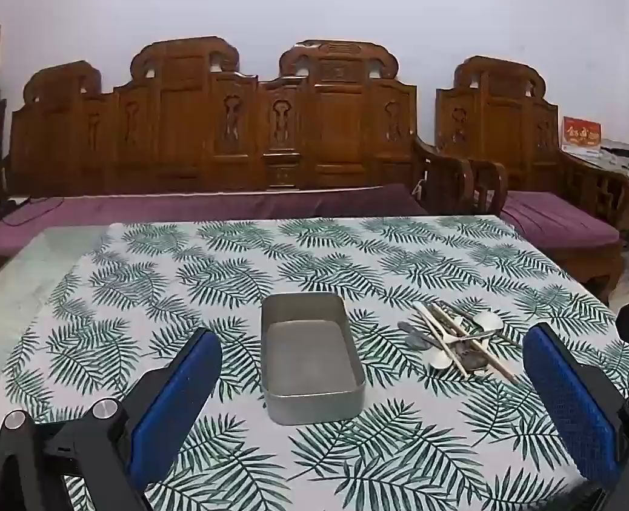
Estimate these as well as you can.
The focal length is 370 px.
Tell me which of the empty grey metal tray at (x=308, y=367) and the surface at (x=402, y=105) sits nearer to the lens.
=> empty grey metal tray at (x=308, y=367)
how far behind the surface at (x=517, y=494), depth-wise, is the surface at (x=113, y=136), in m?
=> 1.19
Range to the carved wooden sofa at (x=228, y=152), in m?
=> 1.54
